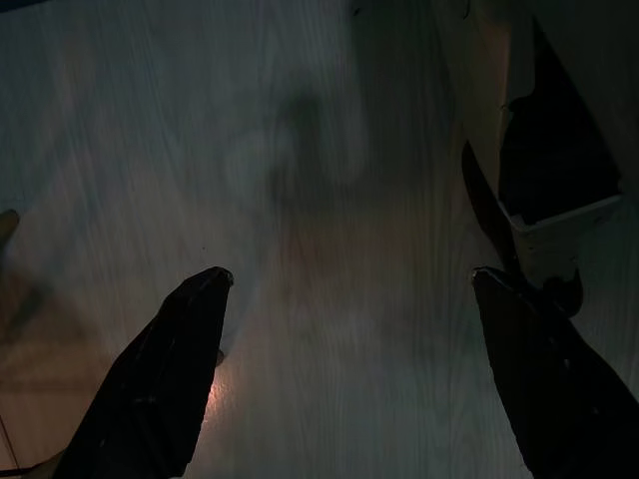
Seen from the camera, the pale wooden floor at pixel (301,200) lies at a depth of 0.43 metres.
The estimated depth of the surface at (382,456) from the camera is 0.49 metres.
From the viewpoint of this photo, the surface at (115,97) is 0.45 metres away.
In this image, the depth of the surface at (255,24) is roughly 0.39 metres.
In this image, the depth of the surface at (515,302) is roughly 0.09 metres.
